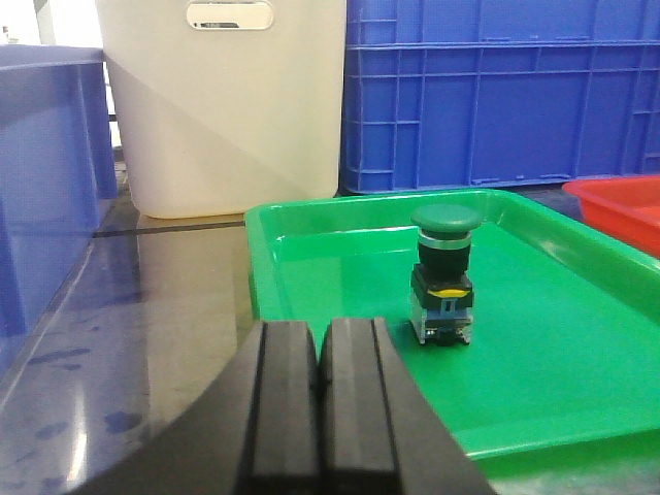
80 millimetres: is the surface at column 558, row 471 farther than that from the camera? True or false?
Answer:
true
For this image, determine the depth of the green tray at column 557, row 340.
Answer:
297 millimetres
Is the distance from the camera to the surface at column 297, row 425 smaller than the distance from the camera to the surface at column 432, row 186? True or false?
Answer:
true
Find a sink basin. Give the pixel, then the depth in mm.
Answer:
no sink basin in view
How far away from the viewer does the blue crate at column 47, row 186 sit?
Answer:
355 millimetres
